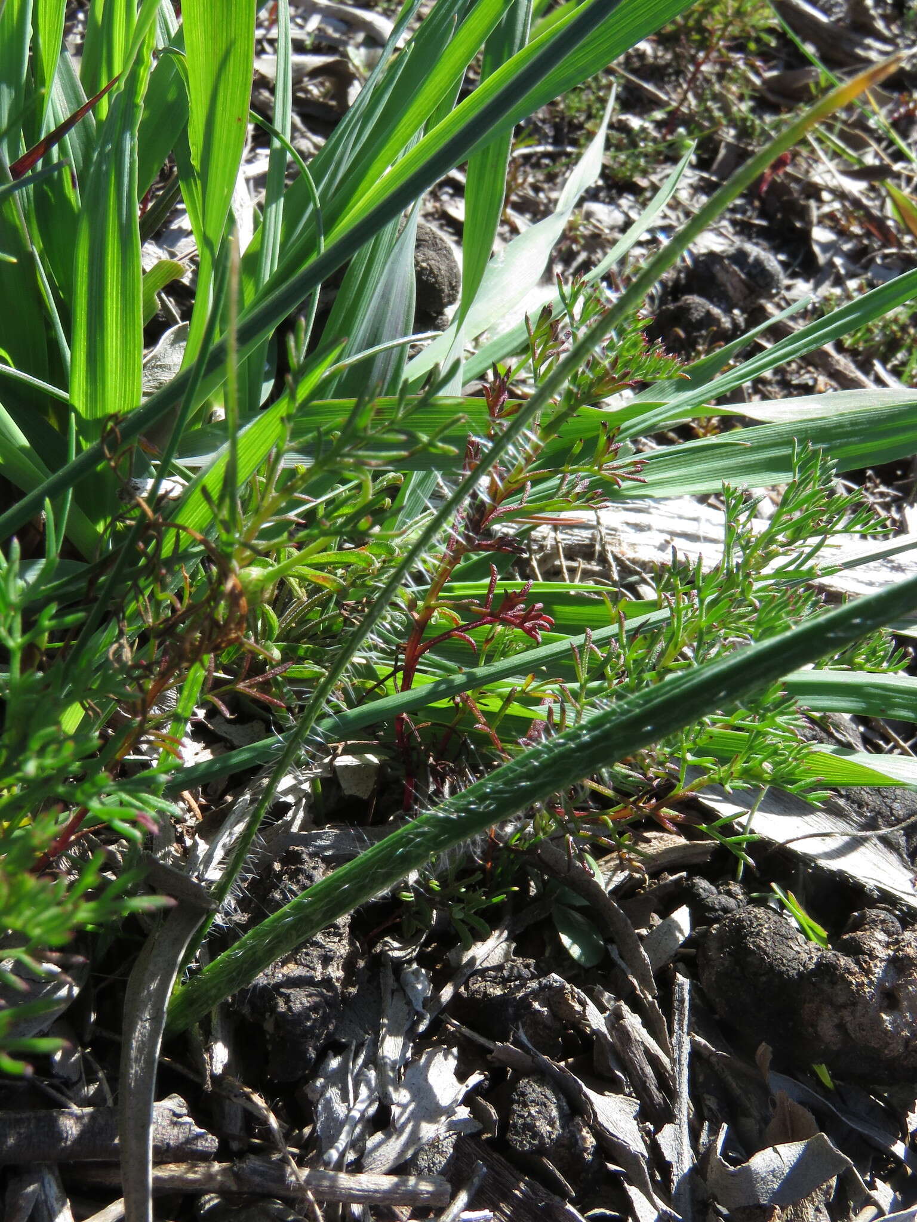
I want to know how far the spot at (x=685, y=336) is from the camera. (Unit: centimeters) 39.1
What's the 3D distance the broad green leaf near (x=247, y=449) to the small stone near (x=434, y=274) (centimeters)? 13.0
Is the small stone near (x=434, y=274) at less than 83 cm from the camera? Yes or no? Yes.
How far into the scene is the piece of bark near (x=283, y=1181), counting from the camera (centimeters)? 20.9
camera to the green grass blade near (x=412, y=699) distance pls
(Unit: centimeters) 22.8
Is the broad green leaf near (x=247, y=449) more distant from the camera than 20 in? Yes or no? No.
